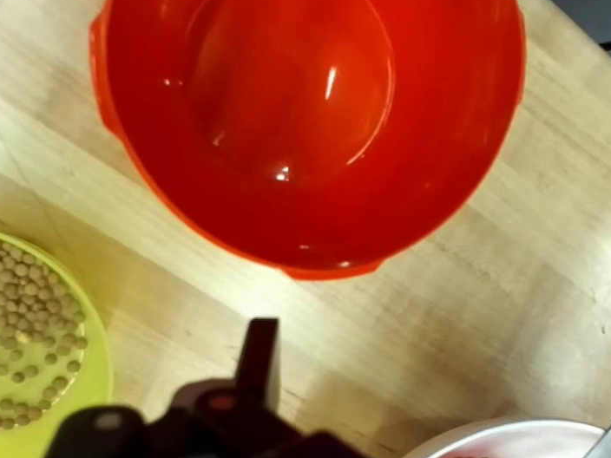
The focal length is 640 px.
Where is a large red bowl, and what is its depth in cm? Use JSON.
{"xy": [308, 86], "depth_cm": 28.0}
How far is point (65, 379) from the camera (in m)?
0.287
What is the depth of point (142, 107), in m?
0.218
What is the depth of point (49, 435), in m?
0.285
